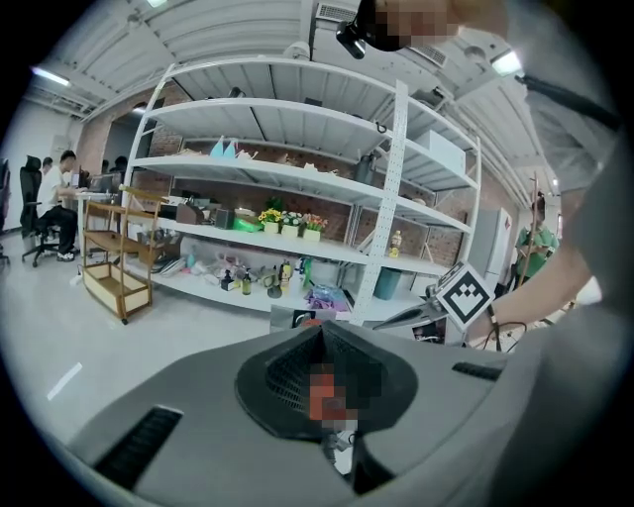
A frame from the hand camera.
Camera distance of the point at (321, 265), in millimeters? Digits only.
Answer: 1535
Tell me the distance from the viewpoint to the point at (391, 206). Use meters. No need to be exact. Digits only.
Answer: 0.86
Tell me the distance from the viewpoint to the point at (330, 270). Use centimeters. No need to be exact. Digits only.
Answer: 156
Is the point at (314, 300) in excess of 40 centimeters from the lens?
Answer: Yep
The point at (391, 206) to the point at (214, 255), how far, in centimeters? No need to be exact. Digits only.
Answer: 155
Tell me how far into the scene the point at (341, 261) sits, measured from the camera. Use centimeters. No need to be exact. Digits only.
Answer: 147
